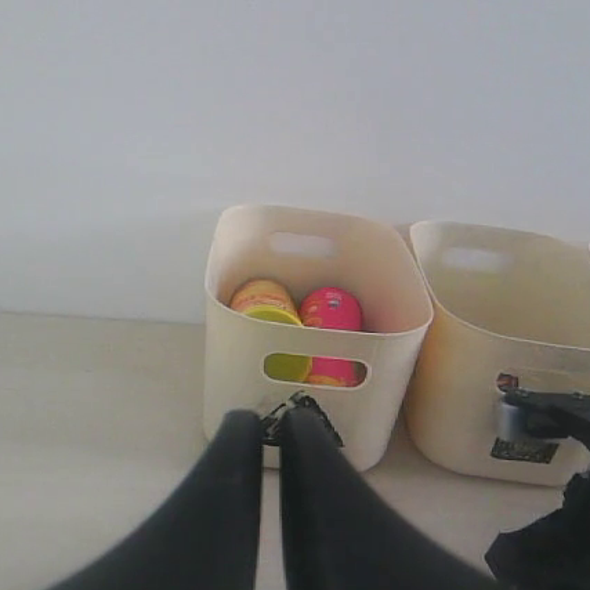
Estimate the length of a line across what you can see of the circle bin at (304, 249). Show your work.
True span: about 15.9 cm
Edge pixels: (206, 311), (417, 355)
Span in the image = sqrt((417 - 206)^2 + (355 - 311)^2) = 216 px
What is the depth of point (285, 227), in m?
0.694
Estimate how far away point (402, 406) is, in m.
0.643
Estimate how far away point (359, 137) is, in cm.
65.8
